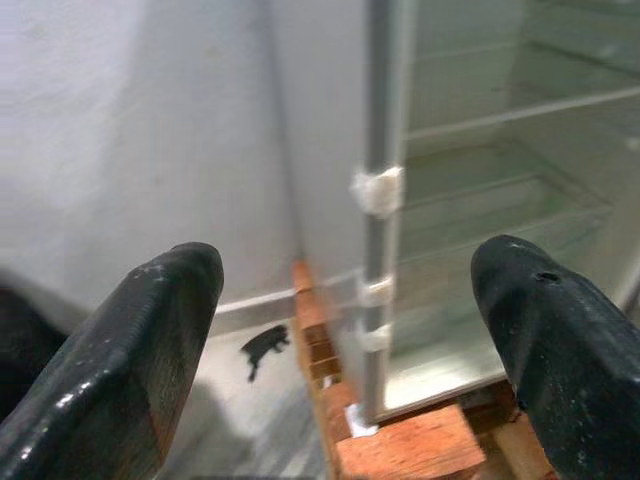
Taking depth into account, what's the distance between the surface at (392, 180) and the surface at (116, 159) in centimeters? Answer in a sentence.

The distance from the surface at (392, 180) to the surface at (116, 159) is 58.2 centimeters.

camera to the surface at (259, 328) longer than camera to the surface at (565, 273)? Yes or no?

Yes

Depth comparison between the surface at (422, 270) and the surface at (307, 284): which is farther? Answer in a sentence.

Of the surface at (422, 270) and the surface at (307, 284), the one with the larger depth is the surface at (307, 284).

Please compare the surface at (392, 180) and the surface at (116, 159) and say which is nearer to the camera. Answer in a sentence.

Checking the surface at (392, 180) against the surface at (116, 159), the one with less depth is the surface at (392, 180).

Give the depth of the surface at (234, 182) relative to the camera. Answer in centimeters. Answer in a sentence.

The camera's distance to the surface at (234, 182) comes out to 80.5 centimeters.

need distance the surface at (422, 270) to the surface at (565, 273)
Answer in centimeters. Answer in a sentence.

The Euclidean distance from the surface at (422, 270) to the surface at (565, 273) measures 49.1 centimeters.

